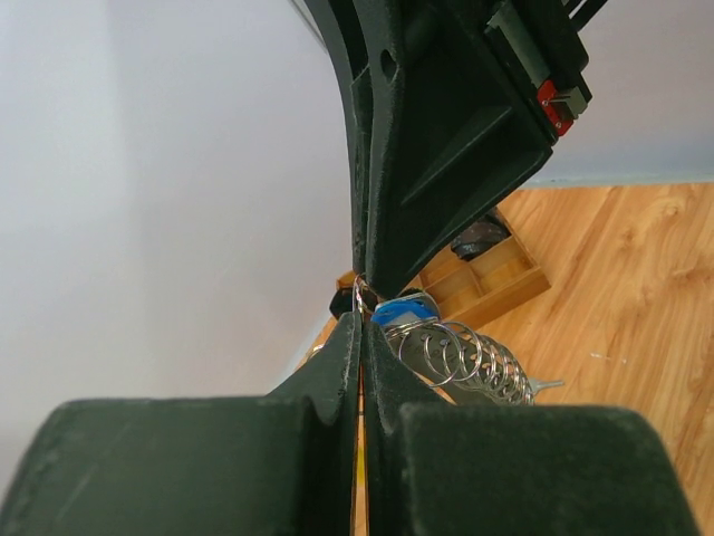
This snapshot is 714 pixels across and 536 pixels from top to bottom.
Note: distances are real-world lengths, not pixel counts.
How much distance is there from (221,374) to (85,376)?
219 mm

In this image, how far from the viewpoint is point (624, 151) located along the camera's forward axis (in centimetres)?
69.3

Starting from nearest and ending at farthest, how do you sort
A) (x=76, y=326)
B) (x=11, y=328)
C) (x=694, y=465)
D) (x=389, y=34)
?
(x=389, y=34), (x=694, y=465), (x=11, y=328), (x=76, y=326)

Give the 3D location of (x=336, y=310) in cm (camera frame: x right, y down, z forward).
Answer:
(-5.0, 7.1, 79.7)

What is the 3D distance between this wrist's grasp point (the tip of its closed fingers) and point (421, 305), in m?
0.025

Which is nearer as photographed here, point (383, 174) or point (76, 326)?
point (383, 174)

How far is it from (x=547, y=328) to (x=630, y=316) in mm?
103

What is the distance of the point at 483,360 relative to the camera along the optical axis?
15.8 cm

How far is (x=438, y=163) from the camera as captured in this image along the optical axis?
0.149 metres

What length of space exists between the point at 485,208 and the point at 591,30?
1.891ft

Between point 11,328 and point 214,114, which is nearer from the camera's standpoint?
point 11,328

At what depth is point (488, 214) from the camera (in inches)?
27.50

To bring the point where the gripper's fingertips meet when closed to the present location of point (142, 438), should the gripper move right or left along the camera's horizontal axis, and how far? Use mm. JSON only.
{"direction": "left", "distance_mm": 16}

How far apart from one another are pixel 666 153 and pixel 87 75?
874 millimetres

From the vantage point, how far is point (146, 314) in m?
0.723

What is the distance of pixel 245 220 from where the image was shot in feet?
2.654

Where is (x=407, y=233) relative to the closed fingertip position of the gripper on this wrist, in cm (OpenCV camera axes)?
(1.6, -3.2, 0.6)

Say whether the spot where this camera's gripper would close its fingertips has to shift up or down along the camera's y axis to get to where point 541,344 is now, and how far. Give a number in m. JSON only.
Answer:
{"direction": "down", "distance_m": 0.079}

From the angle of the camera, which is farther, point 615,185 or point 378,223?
point 615,185

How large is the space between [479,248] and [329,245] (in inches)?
13.71

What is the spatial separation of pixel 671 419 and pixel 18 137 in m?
0.877

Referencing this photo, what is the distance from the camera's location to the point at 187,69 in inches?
28.18

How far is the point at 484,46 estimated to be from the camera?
129 mm

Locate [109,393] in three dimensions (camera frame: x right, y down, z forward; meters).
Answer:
(-0.413, 0.197, 0.701)

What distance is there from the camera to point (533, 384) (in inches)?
21.91

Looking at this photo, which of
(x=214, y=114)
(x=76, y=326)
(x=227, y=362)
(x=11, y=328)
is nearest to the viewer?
(x=11, y=328)

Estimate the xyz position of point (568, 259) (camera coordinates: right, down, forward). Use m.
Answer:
(0.305, -0.019, 0.648)
